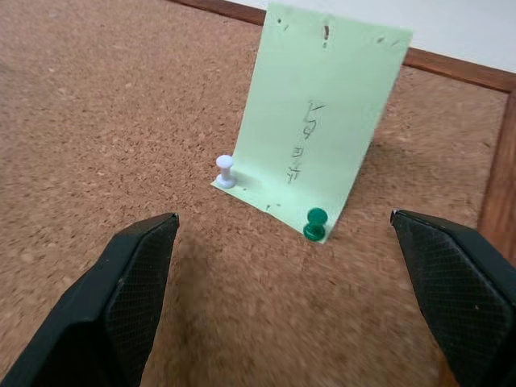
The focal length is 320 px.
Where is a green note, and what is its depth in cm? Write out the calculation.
Pixel: (322, 121)
Opposite edges: (274, 217), (341, 17)
Size in pixels = sqrt((341 - 274)**2 + (217 - 17)**2) = 211 px
True size ~ 7.3 cm
Distance = focal length * true size / size in pixels = 320 * 7.3 / 211 = 11.1 cm
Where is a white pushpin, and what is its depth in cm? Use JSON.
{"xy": [226, 171], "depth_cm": 12.2}
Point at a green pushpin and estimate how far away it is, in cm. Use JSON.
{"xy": [315, 224], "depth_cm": 10.7}
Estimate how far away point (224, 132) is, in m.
0.149
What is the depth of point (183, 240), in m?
0.114
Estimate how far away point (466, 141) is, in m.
0.144
